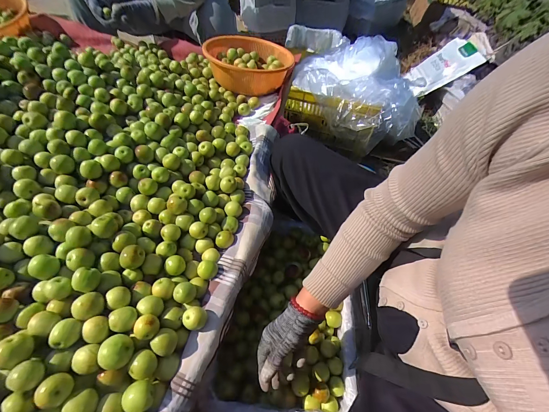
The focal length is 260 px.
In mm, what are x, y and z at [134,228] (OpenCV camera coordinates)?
(-243, 39, 457)

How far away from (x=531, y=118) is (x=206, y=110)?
0.646 metres

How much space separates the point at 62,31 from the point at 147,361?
137.9 centimetres

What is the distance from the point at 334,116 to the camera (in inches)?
40.68

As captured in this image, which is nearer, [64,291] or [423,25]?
[64,291]

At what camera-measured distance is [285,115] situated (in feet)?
3.590

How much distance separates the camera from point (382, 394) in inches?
14.18

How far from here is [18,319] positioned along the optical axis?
345 millimetres

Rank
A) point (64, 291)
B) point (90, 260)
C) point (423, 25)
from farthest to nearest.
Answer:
point (423, 25) > point (90, 260) > point (64, 291)

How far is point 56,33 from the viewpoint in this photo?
109.2 centimetres

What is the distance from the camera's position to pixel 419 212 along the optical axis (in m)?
0.317

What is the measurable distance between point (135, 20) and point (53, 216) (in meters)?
0.977

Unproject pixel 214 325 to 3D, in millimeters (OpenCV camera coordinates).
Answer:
(-91, 180, 396)

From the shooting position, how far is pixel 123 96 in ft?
2.162

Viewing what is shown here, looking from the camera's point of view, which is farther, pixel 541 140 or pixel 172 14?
pixel 172 14

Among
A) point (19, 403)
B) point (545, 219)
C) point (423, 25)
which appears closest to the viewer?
point (545, 219)

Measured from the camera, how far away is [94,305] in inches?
14.02

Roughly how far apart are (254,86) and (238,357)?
0.722 meters

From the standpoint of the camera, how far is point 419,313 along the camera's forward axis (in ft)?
1.072

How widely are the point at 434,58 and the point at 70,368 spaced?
6.252 ft

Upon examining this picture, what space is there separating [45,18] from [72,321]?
133.3 cm

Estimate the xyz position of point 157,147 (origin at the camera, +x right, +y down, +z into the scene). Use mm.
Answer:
(-251, -125, 565)

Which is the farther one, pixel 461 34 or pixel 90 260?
pixel 461 34
